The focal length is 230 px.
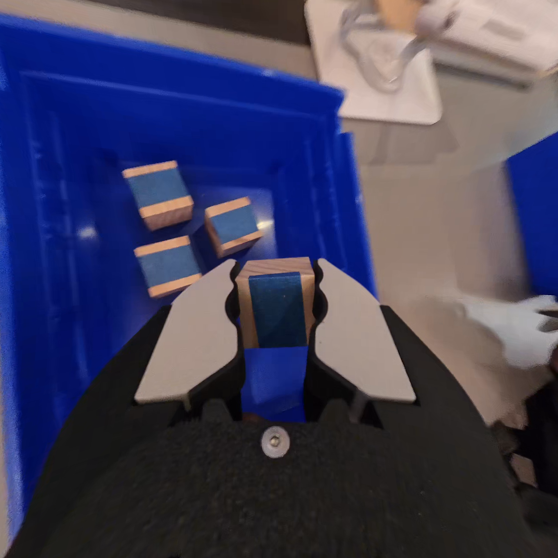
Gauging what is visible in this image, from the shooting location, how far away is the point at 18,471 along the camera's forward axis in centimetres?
9.8

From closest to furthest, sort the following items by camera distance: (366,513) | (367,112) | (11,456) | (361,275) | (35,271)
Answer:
(366,513) < (11,456) < (35,271) < (361,275) < (367,112)

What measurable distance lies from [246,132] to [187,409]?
8.56 inches

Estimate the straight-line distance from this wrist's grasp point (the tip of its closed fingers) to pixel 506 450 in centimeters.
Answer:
62.8

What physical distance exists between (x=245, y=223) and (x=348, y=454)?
0.189 metres

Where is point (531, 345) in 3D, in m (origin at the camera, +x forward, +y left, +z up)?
(0.424, -0.457, -0.120)

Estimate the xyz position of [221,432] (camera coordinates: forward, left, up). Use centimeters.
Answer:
(5.0, 1.2, -3.3)

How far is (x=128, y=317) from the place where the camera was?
0.670 ft

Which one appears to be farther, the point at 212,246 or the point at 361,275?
the point at 212,246

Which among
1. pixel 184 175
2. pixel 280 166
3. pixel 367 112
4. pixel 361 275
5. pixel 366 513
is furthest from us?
pixel 367 112

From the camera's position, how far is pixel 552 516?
1.109 feet

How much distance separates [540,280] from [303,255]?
0.485m

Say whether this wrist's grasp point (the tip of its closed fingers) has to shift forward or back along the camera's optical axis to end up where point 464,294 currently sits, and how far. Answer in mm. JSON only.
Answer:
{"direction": "forward", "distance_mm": 229}

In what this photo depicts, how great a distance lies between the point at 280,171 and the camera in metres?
0.270

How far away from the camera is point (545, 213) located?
0.407 metres

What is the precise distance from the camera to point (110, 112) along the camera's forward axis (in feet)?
0.543

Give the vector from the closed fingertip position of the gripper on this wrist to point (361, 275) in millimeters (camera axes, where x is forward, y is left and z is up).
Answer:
(41, -66, -7)

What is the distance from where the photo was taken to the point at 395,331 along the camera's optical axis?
8.0cm

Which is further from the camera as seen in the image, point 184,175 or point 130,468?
point 184,175

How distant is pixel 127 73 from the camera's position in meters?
0.144

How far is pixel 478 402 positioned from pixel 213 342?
461 millimetres

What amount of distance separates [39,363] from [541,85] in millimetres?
963

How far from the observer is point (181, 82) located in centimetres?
15.6

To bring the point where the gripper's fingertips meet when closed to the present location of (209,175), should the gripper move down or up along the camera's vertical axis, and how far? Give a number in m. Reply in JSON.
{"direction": "up", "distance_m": 0.097}

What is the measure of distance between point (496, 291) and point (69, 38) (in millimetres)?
578

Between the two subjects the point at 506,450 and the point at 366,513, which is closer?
the point at 366,513

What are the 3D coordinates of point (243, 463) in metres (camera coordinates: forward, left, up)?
(0.046, 0.007, -0.036)
